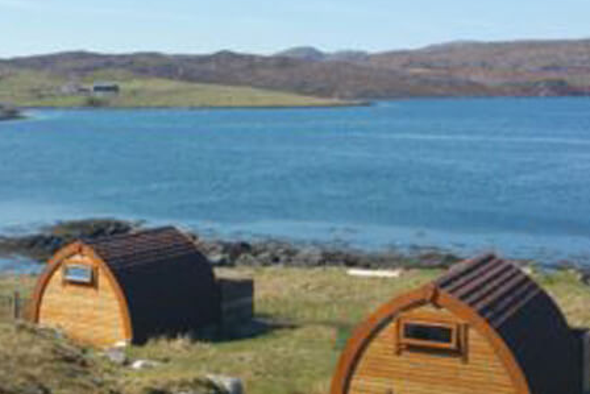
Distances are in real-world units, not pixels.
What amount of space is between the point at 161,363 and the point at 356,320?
1023 cm

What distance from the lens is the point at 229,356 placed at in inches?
1185

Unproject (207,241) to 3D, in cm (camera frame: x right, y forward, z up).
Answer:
(-587, 6701, -301)

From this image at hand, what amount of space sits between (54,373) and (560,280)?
33.2 meters

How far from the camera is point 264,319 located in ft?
123

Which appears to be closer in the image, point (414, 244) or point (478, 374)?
point (478, 374)

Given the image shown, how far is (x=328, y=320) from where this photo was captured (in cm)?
3699

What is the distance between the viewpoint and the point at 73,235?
2831 inches

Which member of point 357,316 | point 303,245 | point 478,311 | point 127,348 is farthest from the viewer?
point 303,245

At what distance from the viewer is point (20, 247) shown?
67.6m

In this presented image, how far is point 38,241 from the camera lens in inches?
2679

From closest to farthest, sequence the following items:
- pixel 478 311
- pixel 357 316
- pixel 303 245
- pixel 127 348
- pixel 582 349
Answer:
pixel 478 311 → pixel 582 349 → pixel 127 348 → pixel 357 316 → pixel 303 245

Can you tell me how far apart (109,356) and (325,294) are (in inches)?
649

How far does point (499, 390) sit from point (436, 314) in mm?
2087

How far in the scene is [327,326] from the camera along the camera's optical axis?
35.7 metres

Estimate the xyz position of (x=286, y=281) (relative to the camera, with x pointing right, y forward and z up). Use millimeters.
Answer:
(-413, 47923, -4035)

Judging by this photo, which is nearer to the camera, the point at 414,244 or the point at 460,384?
the point at 460,384

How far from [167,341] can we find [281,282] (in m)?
16.3

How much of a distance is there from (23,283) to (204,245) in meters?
17.5

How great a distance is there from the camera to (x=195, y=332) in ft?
112

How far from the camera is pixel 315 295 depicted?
43.4m

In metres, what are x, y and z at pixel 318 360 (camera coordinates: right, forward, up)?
(0.68, 29.79, -4.85)

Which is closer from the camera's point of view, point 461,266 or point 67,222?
point 461,266
